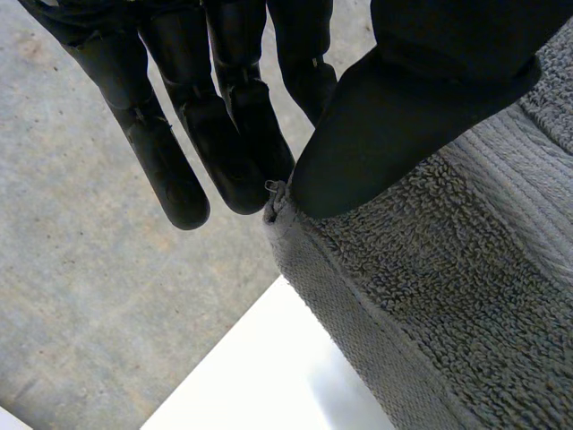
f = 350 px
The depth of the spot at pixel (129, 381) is 44 centimetres.
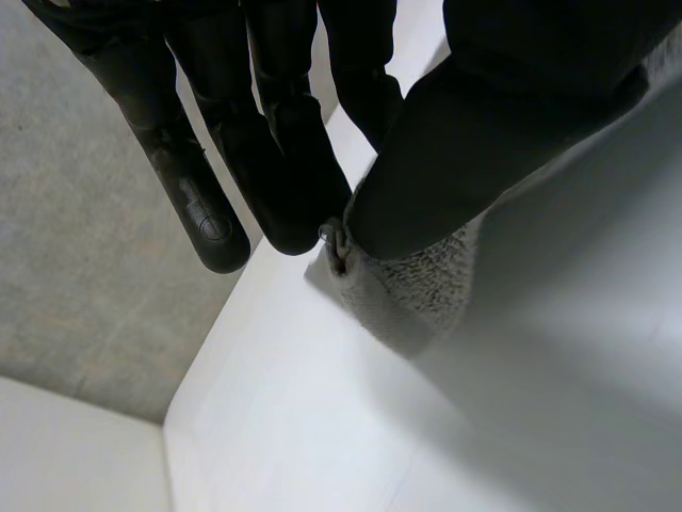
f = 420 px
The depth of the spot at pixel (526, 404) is 22 centimetres.
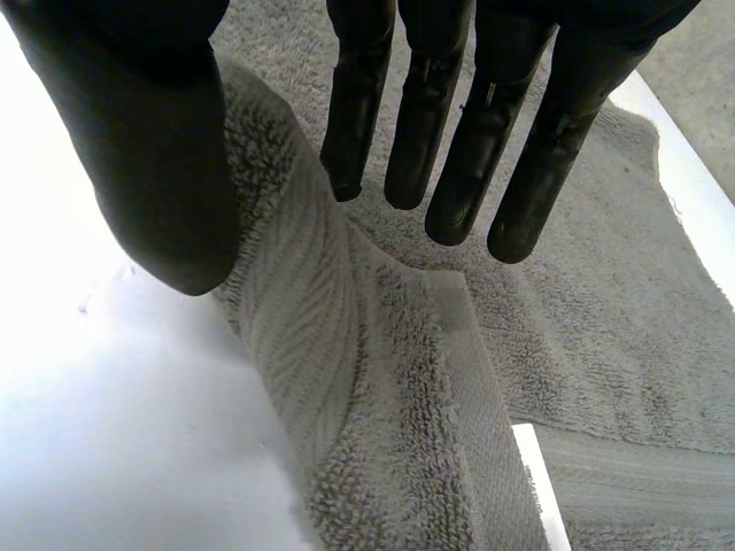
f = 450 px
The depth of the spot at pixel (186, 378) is 13 centimetres.
